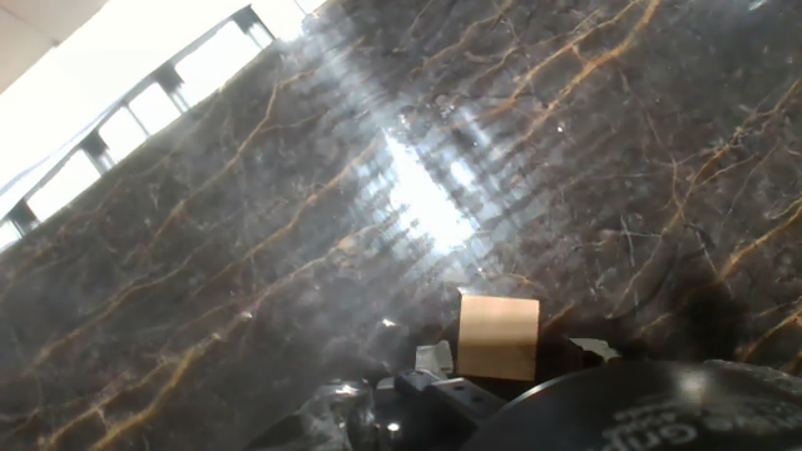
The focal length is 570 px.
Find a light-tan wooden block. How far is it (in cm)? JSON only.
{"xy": [496, 343], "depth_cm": 21.1}
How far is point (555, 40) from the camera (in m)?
0.251
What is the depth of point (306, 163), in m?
0.250
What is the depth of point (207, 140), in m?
0.253
